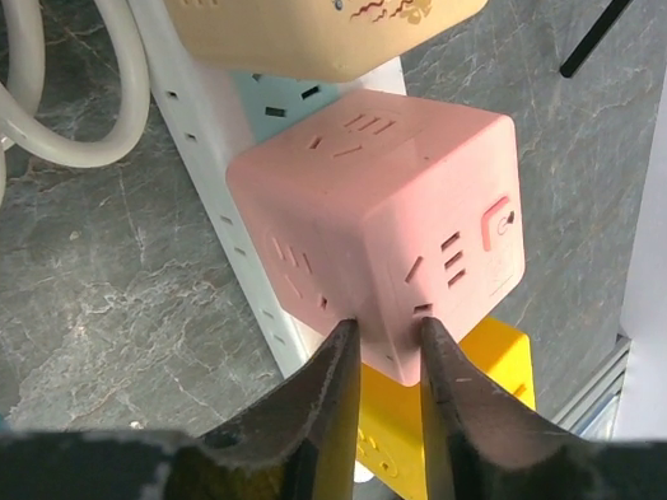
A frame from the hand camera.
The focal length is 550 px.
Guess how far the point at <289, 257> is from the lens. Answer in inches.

6.1 in

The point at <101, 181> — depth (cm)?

17.1 cm

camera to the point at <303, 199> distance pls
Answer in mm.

134 mm

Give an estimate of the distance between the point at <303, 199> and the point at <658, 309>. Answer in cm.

55.5 cm

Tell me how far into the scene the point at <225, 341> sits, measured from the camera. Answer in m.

0.217 m

